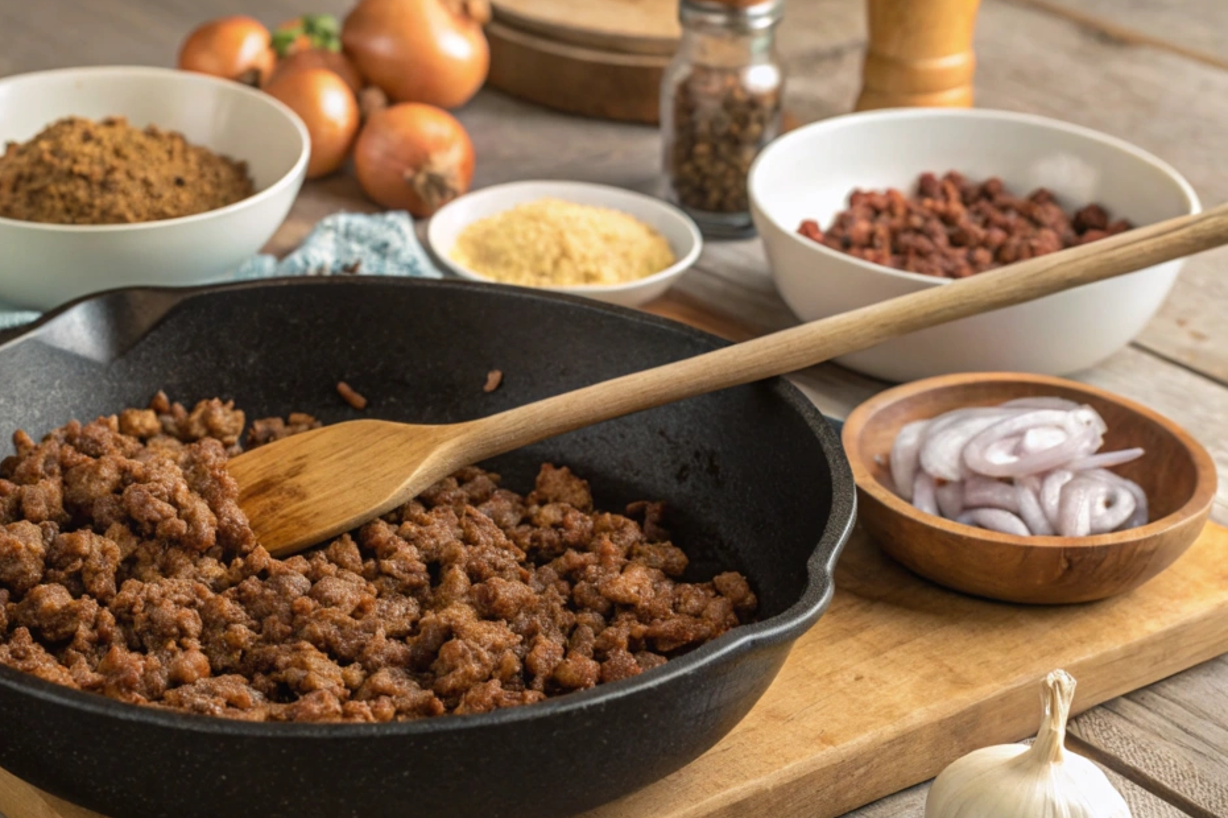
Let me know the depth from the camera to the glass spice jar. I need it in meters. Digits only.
0.921
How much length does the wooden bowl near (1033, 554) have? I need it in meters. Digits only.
0.101
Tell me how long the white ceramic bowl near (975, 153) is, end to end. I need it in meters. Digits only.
0.155
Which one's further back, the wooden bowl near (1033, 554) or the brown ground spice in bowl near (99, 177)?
brown ground spice in bowl
